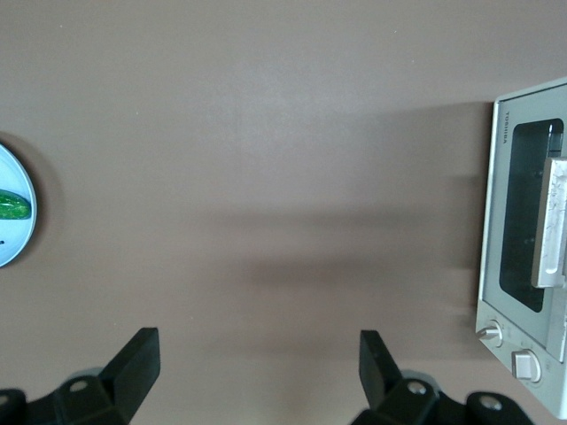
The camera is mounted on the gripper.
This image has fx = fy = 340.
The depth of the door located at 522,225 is forty-five centimetres.
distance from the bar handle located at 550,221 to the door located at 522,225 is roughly twelve centimetres
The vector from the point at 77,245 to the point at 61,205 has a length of seven centimetres.
